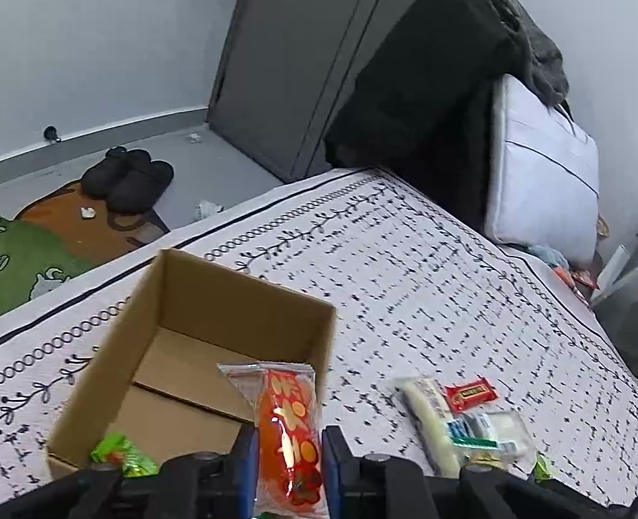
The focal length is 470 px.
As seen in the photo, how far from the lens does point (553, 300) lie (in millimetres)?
663

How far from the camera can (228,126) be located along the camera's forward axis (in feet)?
5.453

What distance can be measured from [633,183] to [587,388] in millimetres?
626

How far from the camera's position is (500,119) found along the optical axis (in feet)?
2.289

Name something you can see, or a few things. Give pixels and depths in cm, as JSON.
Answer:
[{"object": "patterned bedspread", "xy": [452, 295], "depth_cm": 59.5}, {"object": "small red bar", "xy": [471, 394], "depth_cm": 46.1}, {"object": "green wrapped snack", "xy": [123, 454], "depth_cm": 28.9}, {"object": "white packet", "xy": [432, 420], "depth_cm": 40.5}, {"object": "cardboard box", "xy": [197, 370], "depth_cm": 39.3}, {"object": "orange-red snack packet", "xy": [291, 440], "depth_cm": 13.3}]

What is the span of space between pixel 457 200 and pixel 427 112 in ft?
0.495

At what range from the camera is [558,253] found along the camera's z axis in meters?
0.714

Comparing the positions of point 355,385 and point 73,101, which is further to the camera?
point 73,101

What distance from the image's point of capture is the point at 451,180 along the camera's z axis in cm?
72.9

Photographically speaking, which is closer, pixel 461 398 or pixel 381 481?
pixel 381 481

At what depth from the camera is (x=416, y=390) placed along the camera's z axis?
0.429 m

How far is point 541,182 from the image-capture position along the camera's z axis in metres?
0.722

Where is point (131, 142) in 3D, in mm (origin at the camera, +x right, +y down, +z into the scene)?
(-629, -414, 1460)

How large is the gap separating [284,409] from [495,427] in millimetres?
358

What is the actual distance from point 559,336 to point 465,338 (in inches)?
7.59

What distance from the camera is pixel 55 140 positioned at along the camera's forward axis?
46.96 inches

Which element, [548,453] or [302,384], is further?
[548,453]

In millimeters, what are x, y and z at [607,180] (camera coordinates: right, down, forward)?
(684, -211, 942)
